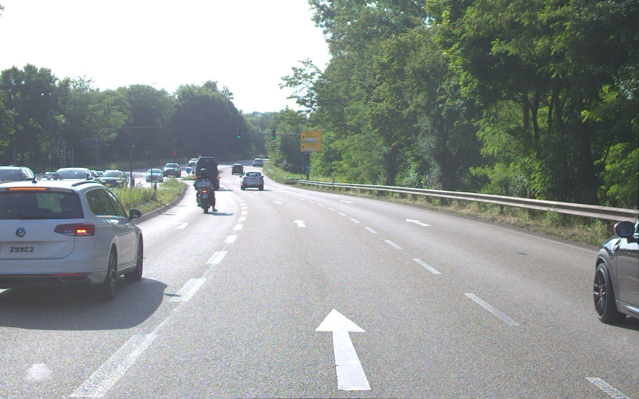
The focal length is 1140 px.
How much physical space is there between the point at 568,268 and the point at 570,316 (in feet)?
19.5

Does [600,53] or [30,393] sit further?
[600,53]

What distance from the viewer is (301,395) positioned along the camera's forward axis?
792 centimetres

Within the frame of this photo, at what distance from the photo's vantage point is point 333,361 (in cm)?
944

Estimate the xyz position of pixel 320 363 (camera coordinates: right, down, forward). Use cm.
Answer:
(2, 135, 922)

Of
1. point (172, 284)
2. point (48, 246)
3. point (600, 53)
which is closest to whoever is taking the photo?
point (48, 246)

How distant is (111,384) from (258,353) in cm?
170

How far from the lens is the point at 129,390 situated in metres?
8.08

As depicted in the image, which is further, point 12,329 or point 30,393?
point 12,329

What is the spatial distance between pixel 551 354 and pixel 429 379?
159cm

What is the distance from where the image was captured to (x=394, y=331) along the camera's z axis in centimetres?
1120

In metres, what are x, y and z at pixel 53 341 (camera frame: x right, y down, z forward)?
(-2.46, 1.36, 10.61)

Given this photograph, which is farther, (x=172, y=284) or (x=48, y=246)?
(x=172, y=284)

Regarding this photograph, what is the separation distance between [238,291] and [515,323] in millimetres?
4369

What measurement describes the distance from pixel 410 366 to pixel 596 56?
23.3 m

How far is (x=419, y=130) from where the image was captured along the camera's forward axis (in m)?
67.6

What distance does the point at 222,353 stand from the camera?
978 cm

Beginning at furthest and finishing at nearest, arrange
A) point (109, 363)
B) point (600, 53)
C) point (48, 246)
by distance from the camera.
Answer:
point (600, 53) → point (48, 246) → point (109, 363)

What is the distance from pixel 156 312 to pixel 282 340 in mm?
2650

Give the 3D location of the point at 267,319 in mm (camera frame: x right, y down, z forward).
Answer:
(-525, 1303, 12030)

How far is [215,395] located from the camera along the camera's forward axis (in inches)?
312

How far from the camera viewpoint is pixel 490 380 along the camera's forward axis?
336 inches

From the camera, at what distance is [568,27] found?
3213cm
